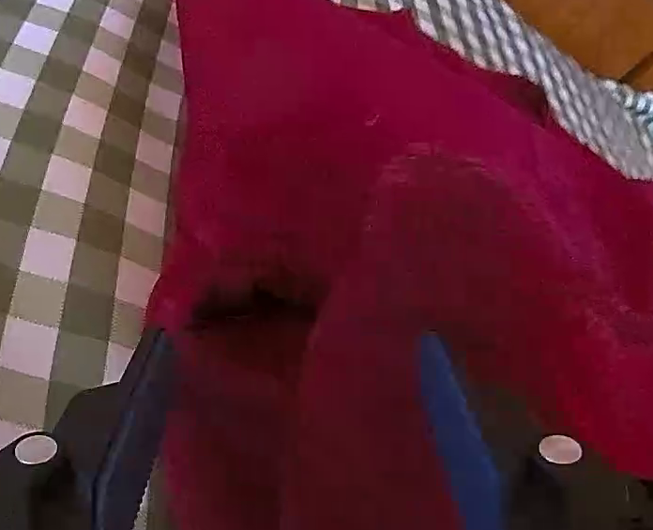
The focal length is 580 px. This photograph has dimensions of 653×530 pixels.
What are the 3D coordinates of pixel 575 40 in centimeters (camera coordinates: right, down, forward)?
(33.2, -28.5, 67.1)

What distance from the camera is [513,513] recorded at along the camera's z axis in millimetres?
75

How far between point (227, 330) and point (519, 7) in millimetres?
626

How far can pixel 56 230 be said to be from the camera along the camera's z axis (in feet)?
0.522

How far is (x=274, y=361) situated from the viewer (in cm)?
16.9

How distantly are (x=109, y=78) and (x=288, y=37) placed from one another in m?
0.081

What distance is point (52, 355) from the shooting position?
0.462 ft

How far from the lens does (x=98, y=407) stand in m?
0.087

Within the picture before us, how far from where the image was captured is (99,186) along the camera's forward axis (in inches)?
6.95

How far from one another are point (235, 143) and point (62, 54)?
0.249ft

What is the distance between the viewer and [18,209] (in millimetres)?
154

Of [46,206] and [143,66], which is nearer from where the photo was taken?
[46,206]

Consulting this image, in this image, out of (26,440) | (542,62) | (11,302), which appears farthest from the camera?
(542,62)

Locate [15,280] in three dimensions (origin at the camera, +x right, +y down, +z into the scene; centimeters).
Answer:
(-8.5, 0.6, 14.4)

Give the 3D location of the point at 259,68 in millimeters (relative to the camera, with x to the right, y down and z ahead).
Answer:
(-27, -78, 220)

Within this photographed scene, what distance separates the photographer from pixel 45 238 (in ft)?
0.509

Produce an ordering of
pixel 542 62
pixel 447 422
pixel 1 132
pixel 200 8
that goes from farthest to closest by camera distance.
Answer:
pixel 542 62
pixel 200 8
pixel 1 132
pixel 447 422

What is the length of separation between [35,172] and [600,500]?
170mm

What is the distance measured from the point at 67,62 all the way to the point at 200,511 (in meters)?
0.161

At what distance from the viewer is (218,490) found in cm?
14.2

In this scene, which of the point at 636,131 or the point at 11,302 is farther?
the point at 636,131

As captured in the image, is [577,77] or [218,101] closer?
[218,101]

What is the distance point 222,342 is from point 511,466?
0.101 meters
